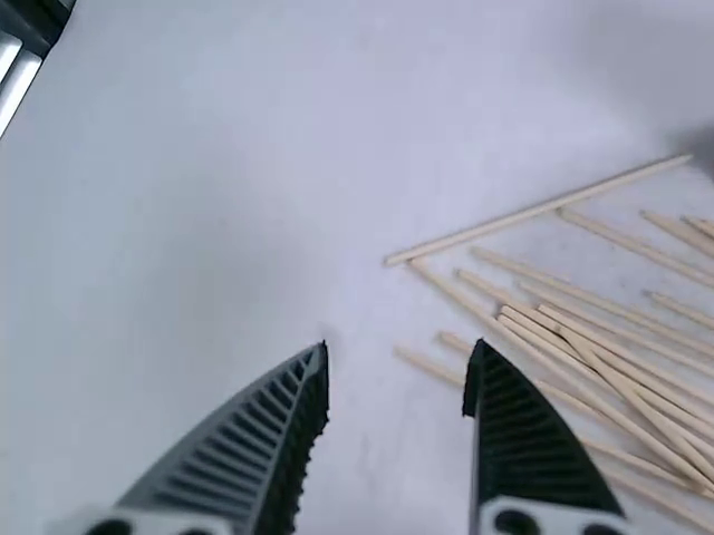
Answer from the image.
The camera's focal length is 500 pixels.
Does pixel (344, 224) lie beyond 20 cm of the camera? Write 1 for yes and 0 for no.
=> 1
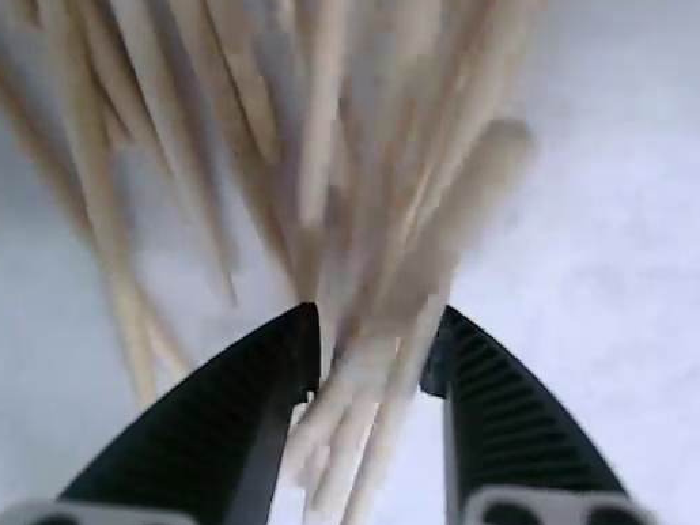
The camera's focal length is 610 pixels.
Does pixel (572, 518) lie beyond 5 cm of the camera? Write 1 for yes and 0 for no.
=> 1
